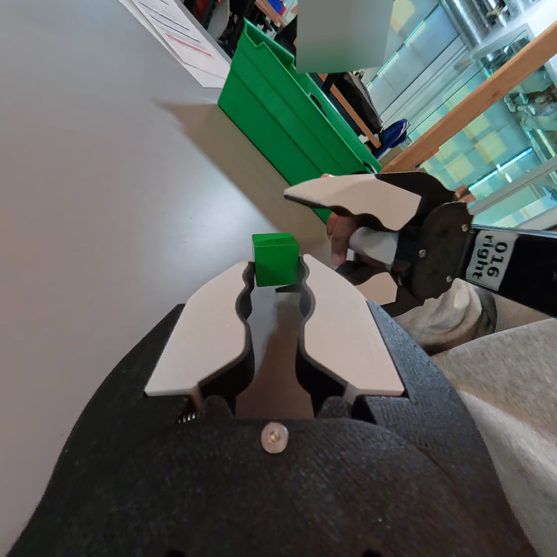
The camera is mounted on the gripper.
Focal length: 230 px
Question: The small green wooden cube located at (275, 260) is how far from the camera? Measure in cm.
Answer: 13.2

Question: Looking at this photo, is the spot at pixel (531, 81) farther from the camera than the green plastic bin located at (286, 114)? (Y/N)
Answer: Y

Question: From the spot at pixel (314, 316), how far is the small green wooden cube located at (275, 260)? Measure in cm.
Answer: 5.4

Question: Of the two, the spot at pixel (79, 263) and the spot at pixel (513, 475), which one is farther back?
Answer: spot at pixel (513, 475)

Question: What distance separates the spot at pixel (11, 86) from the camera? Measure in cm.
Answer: 15.8

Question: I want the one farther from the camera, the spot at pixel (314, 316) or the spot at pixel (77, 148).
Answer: spot at pixel (77, 148)

